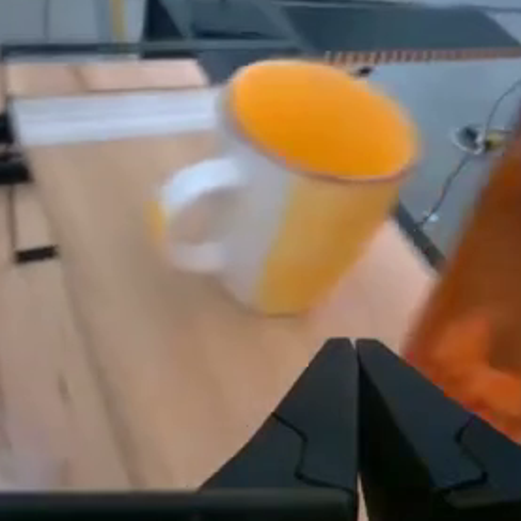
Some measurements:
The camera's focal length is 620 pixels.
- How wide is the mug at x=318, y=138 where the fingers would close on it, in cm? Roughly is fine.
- Around 8 cm across.
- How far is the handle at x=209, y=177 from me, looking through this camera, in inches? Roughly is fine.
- Around 10 in.
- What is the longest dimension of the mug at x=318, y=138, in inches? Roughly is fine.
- 4 in, roughly.
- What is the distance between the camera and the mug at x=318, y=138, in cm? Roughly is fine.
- The mug at x=318, y=138 sits about 28 cm away.
